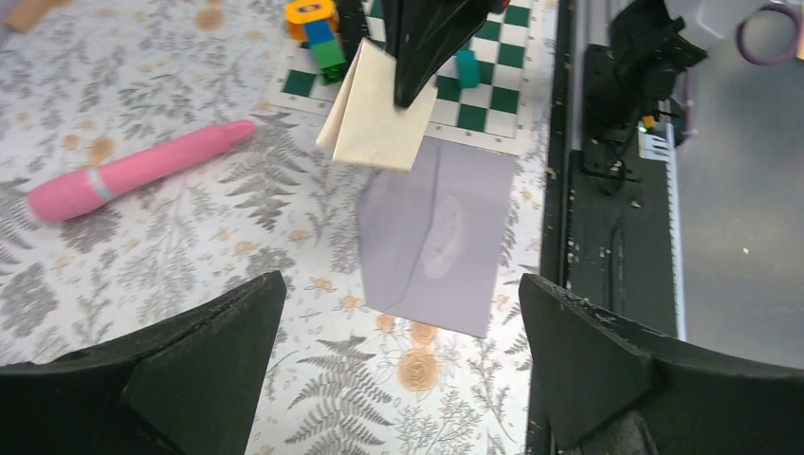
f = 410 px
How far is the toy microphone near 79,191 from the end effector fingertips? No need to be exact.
Roughly 43 cm
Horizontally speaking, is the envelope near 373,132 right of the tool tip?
No
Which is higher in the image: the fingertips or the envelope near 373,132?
The envelope near 373,132
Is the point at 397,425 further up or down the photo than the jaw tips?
Down
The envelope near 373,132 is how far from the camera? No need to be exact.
Roughly 25 cm
